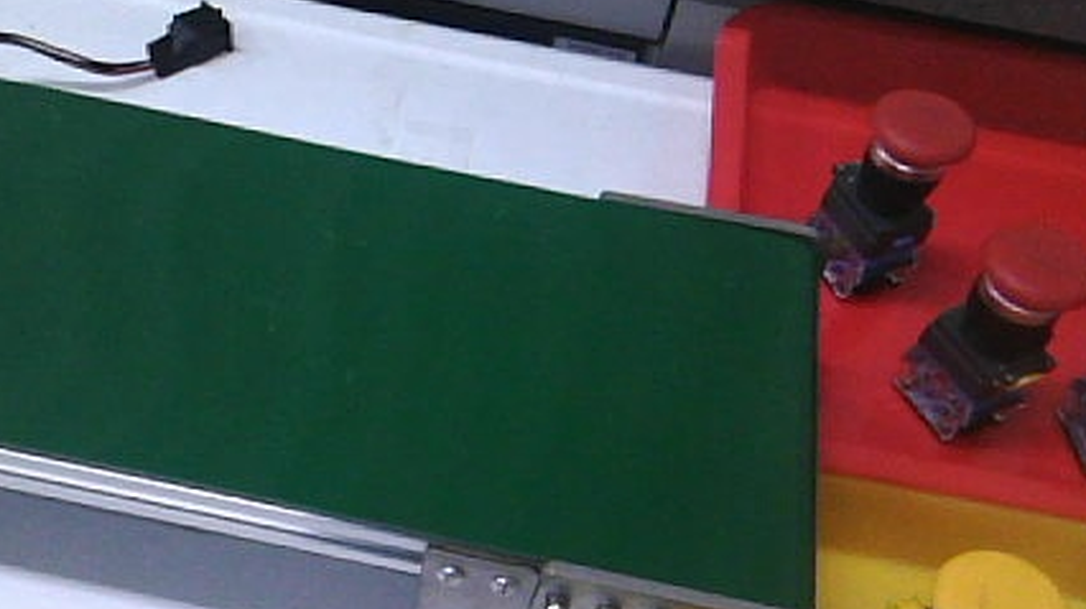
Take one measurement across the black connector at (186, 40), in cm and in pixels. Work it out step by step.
Real span ≈ 3.9 cm
Endpoints: (149, 59), (226, 21)
Span in pixels = √((226 − 149)² + (59 − 21)²) = 86 px
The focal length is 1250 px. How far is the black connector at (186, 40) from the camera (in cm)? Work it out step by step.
Depth = focal length × real span ÷ span in pixels = 1250 × 3.9 ÷ 86 = 56.7 cm
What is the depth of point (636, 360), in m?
0.394
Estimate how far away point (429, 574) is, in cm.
36.2
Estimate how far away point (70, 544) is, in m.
0.424
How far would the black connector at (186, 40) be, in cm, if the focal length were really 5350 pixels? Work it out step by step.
Depth = focal length × real span ÷ span in pixels = 5350 × 3.9 ÷ 86 = 242.6 cm
